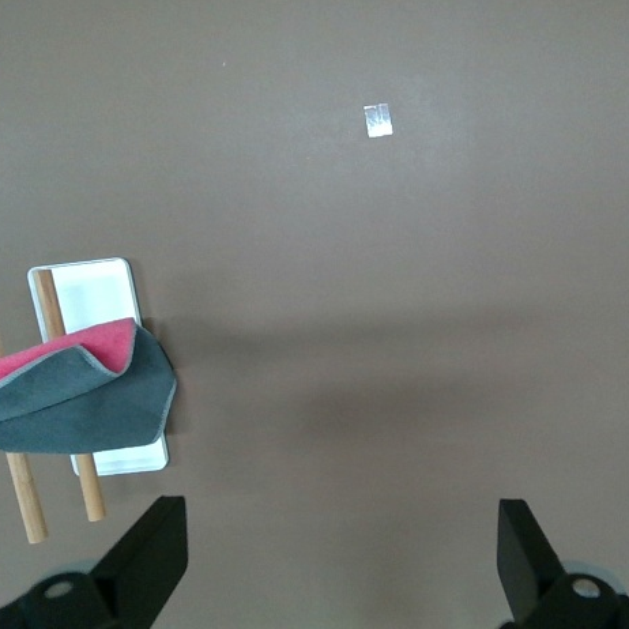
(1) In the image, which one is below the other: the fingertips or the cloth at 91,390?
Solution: The fingertips.
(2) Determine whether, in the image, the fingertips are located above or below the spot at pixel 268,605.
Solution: Above.
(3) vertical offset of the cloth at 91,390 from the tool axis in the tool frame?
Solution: Down by 4.0 centimetres.
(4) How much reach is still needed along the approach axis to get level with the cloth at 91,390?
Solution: 31.2 centimetres.
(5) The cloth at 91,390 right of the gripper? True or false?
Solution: False.
